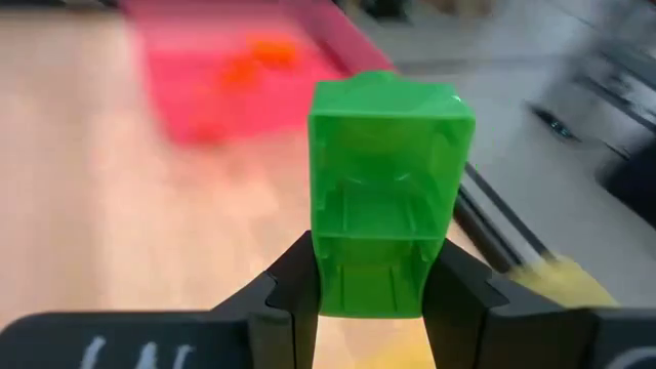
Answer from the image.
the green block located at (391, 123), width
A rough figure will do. Around 3 centimetres across.
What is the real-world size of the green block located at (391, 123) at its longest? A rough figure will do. Looks like 7 centimetres.
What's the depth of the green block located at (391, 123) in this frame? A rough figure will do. It's 7 centimetres away.
